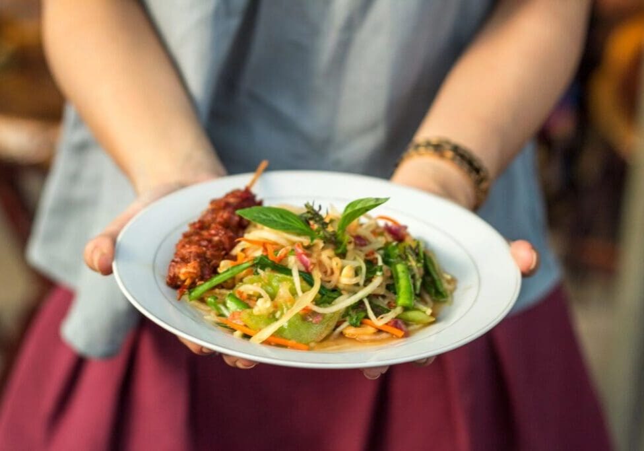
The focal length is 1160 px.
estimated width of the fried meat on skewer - 3.3 cm
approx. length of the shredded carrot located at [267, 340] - 5.8 cm
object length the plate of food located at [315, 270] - 26.5 cm
